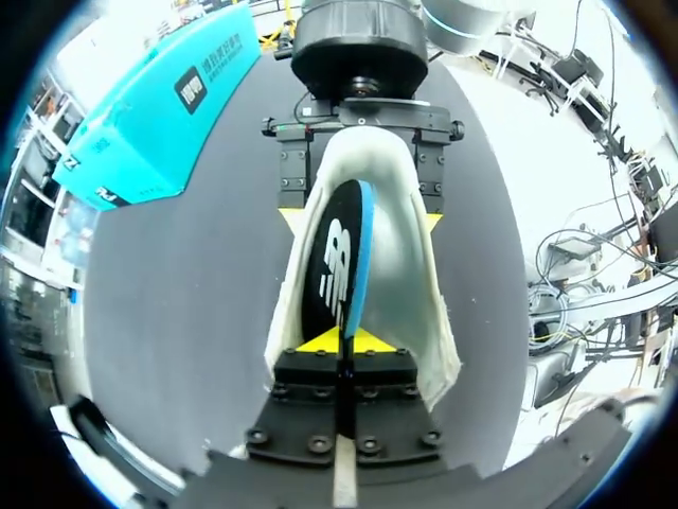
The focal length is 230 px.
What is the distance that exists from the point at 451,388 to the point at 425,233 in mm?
154

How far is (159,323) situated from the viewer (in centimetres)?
17.8

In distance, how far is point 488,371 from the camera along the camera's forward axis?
0.16 metres

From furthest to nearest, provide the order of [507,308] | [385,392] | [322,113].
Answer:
1. [507,308]
2. [322,113]
3. [385,392]

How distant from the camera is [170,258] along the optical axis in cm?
20.1

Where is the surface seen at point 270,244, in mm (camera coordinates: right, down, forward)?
(-68, -5, 202)

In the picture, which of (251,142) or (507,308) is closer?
(507,308)

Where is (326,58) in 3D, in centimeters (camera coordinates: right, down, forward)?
(-0.8, -8.9, 7.5)

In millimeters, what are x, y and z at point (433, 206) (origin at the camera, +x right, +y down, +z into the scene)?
(64, -31, 148)

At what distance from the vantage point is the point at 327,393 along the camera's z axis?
0.07 meters

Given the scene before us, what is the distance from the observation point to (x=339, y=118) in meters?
0.13

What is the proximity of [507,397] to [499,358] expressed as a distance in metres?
0.05

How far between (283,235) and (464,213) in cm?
18.5

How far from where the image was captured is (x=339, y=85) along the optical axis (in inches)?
4.20

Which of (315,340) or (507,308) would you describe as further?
(507,308)

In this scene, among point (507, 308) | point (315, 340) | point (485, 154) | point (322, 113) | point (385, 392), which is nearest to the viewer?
point (385, 392)

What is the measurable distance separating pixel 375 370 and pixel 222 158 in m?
0.28

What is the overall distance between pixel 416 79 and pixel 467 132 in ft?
0.71

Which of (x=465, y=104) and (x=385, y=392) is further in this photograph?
(x=465, y=104)

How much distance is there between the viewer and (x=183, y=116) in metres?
0.19

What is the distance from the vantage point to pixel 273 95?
0.27 meters

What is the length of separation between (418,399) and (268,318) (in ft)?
0.49

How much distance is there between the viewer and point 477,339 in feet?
0.56
